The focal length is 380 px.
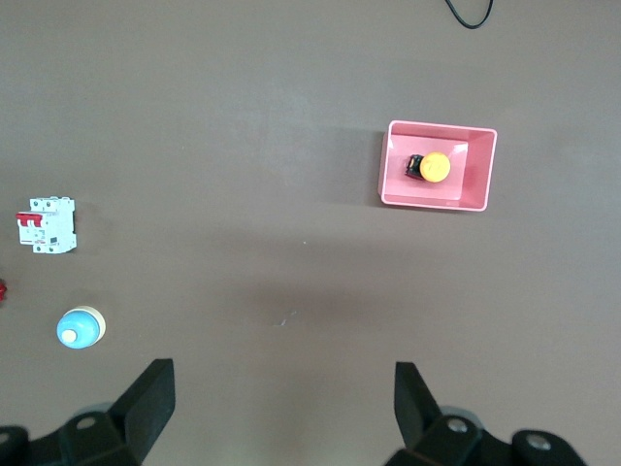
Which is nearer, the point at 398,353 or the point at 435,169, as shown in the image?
the point at 435,169

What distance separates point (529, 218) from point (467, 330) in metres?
0.20

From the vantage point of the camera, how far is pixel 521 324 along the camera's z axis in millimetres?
606

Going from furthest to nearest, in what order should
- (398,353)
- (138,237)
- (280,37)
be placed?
(398,353)
(138,237)
(280,37)

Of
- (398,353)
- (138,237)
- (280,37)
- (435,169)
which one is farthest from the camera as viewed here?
(398,353)

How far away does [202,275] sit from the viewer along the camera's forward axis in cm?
58.3

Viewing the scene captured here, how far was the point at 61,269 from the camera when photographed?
1.893ft

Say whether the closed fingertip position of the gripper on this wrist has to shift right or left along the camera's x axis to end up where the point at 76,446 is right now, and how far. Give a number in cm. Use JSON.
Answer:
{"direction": "left", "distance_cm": 5.1}

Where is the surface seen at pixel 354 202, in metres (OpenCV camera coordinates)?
(0.063, -0.049, 0.570)

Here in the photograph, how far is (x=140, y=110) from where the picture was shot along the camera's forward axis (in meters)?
0.54

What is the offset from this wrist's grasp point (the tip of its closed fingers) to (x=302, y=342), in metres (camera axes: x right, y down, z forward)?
(-0.006, 0.113, 0.439)

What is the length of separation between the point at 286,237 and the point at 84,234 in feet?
1.01

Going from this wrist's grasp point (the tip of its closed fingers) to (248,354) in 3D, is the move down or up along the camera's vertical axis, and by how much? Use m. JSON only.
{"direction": "down", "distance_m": 0.134}

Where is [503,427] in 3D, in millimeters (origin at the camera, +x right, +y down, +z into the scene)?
(324, 329, 634)

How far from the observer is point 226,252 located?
578mm

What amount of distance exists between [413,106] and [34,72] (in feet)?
1.80

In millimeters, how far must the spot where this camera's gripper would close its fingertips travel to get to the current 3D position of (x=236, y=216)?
429

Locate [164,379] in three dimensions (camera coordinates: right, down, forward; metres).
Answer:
(-0.056, 0.054, 0.140)

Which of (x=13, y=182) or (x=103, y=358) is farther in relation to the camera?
(x=103, y=358)

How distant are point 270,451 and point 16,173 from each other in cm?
59.5

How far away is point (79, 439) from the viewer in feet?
0.33

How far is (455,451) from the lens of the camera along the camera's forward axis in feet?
0.31

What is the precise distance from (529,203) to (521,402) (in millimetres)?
336

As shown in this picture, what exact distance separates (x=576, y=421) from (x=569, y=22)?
0.64m

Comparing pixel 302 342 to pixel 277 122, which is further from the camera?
pixel 302 342

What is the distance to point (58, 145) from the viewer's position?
0.55 metres

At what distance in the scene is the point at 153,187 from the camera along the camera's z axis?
561 millimetres
